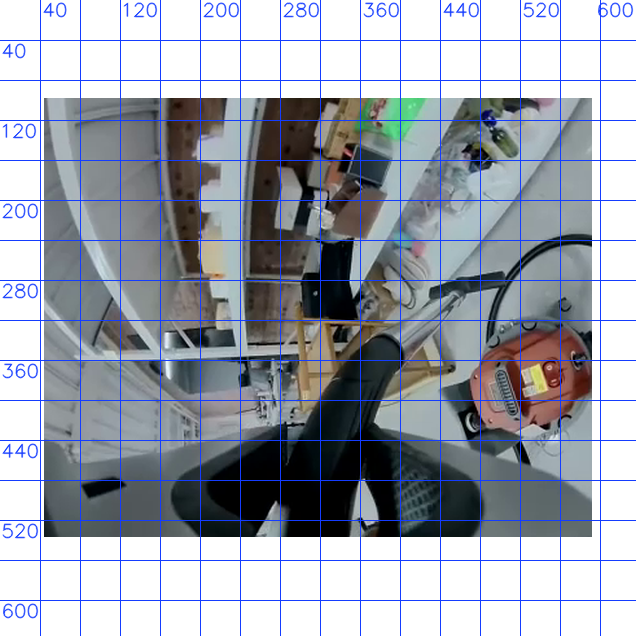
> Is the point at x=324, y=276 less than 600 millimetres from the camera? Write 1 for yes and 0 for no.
0
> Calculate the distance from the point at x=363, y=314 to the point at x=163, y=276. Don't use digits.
One thousand seventy-three millimetres.
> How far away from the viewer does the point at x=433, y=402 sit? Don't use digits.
Nine hundred fifty-two millimetres.
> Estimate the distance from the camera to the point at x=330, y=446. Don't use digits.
Ninety millimetres.
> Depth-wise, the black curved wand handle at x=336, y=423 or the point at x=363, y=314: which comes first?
The black curved wand handle at x=336, y=423.
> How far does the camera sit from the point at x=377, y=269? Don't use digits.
One thousand eighty-nine millimetres.
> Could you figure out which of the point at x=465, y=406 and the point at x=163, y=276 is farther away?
The point at x=163, y=276.
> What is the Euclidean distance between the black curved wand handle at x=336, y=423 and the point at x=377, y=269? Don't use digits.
One thousand one hundred millimetres.
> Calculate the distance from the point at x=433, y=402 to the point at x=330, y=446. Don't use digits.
One thousand one hundred fifty-nine millimetres.
